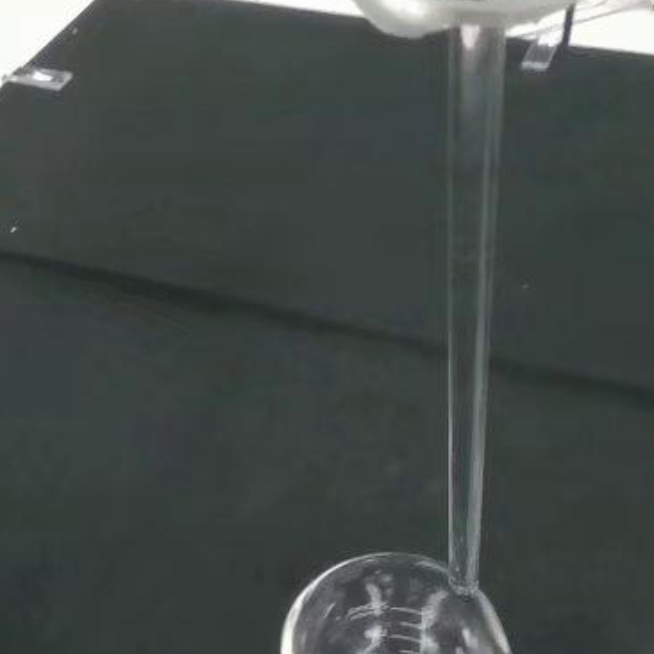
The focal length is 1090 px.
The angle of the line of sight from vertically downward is 48 deg.
